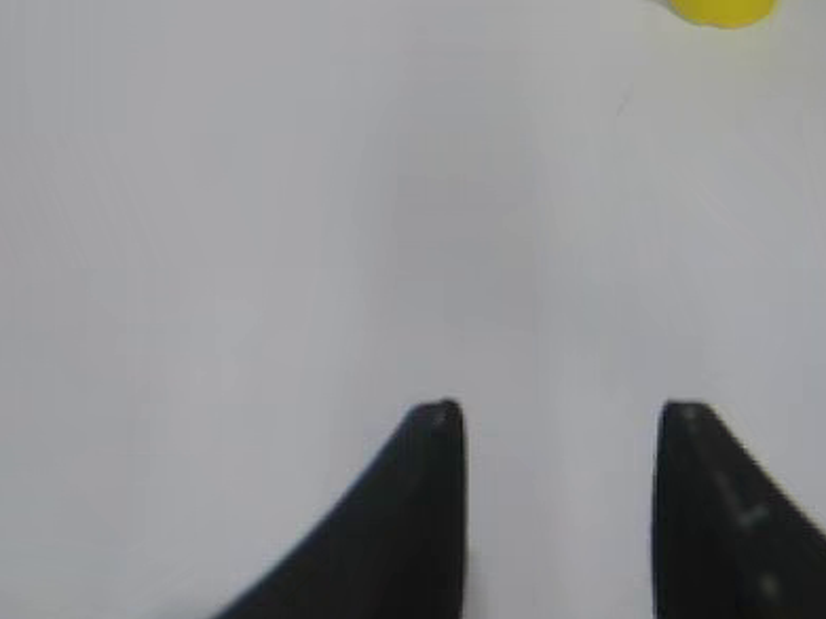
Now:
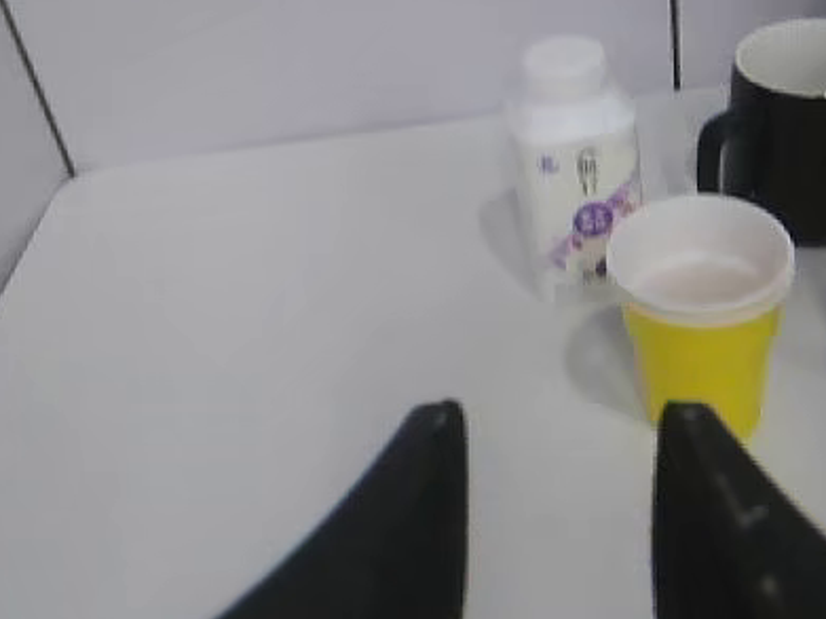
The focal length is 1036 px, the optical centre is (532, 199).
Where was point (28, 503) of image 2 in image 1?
[73, 49]
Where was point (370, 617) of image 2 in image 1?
on the gripper
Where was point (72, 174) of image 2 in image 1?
out of view
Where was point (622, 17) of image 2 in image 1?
out of view
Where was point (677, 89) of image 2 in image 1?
out of view
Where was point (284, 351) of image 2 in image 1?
out of view
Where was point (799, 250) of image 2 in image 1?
out of view
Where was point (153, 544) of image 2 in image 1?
[193, 85]
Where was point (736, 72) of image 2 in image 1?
out of view
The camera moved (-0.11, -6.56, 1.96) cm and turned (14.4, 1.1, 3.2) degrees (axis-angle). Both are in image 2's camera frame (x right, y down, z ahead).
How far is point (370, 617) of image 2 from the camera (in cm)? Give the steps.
In image 1: it moves with the camera, so can't triangulate
Depth by eye: about 7.5 cm
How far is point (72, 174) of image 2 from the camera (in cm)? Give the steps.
In image 1: out of view, so can't triangulate
Depth by eye: about 66.8 cm
